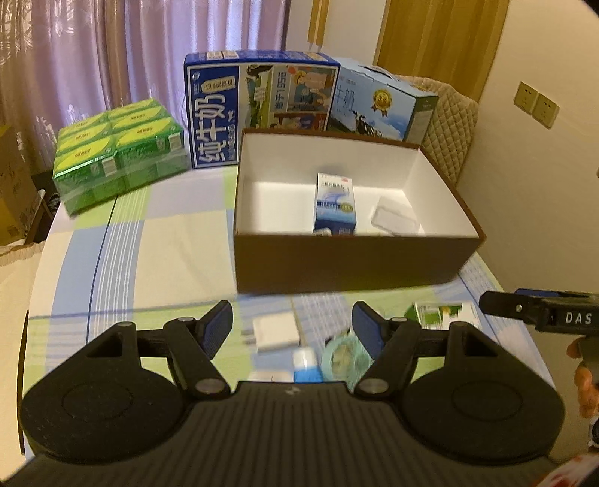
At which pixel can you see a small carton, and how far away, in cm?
[334,204], 44.5 cm

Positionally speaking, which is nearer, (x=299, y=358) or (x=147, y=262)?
(x=299, y=358)

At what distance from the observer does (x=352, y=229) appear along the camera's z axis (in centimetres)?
43.5

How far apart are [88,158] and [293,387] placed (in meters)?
0.51

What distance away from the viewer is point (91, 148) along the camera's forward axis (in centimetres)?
39.7

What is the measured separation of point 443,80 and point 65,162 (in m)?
1.00

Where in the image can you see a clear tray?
(395, 219)

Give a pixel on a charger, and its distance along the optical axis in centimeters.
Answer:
(275, 331), 31.0 centimeters

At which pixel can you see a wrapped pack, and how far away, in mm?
(119, 146), 409 mm

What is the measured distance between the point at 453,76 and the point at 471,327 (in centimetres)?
92.7

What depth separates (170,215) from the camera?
44.4 centimetres

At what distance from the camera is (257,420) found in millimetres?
49

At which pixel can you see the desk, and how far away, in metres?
[149, 262], 0.377 metres

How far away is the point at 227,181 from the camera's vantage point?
52.1 cm

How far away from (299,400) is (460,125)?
975mm

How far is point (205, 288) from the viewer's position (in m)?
0.36

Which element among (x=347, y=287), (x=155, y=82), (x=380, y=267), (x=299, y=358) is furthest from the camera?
(x=155, y=82)

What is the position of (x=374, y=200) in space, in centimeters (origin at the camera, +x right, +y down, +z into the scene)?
(16.1, -7.4, 53.0)

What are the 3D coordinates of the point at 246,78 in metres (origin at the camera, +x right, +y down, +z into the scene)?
(-0.080, -0.276, 0.420)

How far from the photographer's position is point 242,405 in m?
0.05

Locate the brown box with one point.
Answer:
[352,258]

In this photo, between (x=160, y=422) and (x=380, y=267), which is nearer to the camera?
(x=160, y=422)

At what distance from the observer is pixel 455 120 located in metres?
0.73
